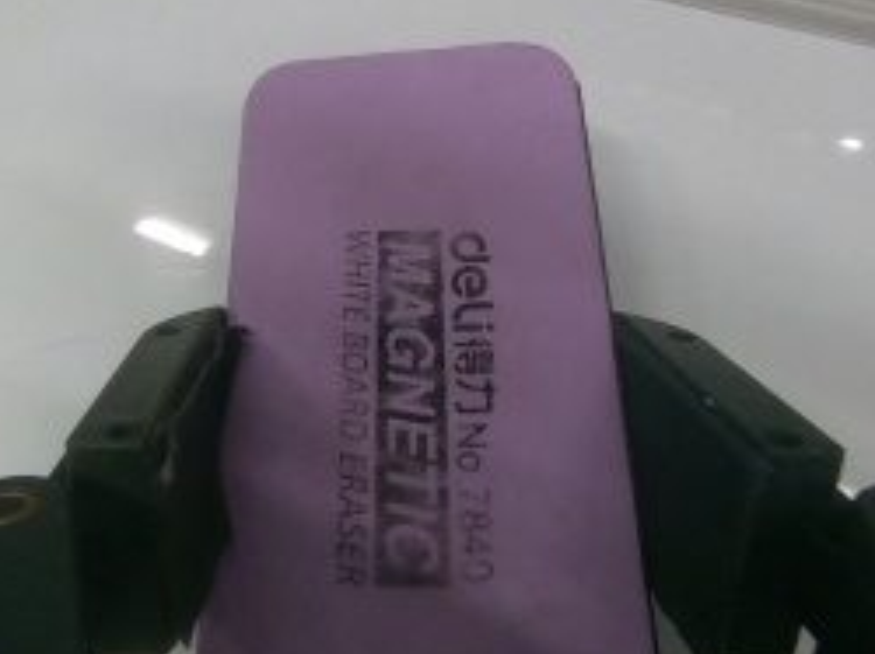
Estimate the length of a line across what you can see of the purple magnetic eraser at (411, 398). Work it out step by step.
Actual span ≈ 4.2 cm
Edge pixels: (232, 398), (617, 398)
Span in pixels = 617 − 232 = 385 px
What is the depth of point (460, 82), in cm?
9.8
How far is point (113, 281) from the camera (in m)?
0.140
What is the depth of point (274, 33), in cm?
15.9
